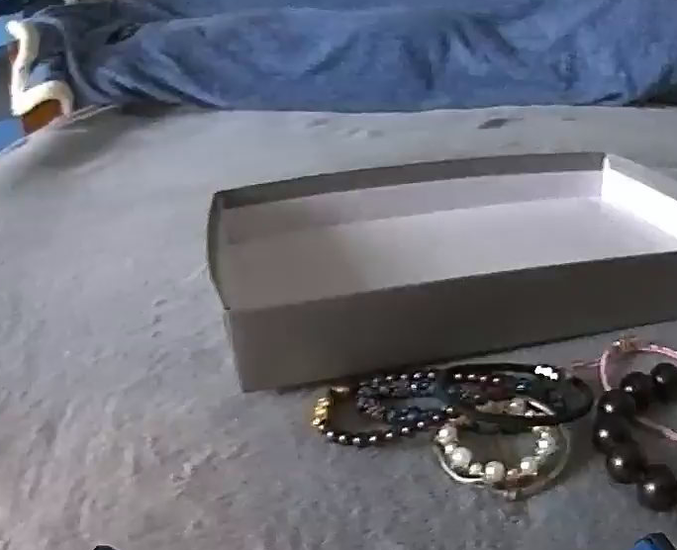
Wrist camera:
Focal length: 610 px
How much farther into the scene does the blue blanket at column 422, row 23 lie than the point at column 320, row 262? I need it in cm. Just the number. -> 68.0
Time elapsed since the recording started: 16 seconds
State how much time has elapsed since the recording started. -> 16 seconds have elapsed since the recording started.
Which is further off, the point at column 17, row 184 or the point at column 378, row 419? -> point at column 17, row 184
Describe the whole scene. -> An open, shallow grey box with a pale interior sits on a soft grey fabric surface. Several beaded bracelets and bands lie in front of it, in dark, pearly and gold tones. A blue blanket or similar cloth stretches across the background.
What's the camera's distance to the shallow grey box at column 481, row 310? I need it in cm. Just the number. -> 23.8
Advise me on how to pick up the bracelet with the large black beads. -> Grip it gently by a bead or two and lift slowly so its pink cord doesn't snag or get strained.
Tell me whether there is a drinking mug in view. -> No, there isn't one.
